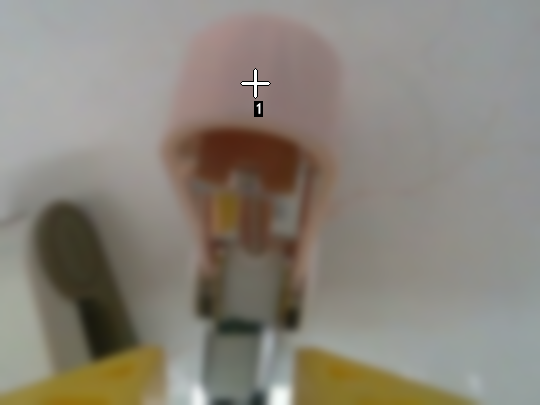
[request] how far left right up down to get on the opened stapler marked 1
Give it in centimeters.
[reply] 0 centimetres to the right, 6 centimetres up.
